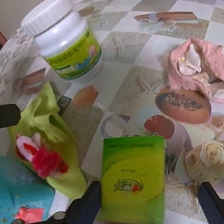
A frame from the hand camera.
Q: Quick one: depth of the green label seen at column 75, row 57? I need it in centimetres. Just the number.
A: 15.2
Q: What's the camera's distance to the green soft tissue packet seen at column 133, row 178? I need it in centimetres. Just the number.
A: 9.9
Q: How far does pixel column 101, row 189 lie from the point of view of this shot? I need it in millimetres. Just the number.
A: 103
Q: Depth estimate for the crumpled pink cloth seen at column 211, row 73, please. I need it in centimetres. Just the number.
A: 11.3
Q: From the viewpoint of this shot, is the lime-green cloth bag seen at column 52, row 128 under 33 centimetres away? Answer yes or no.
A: Yes
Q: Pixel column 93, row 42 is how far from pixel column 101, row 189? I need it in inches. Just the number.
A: 5.5
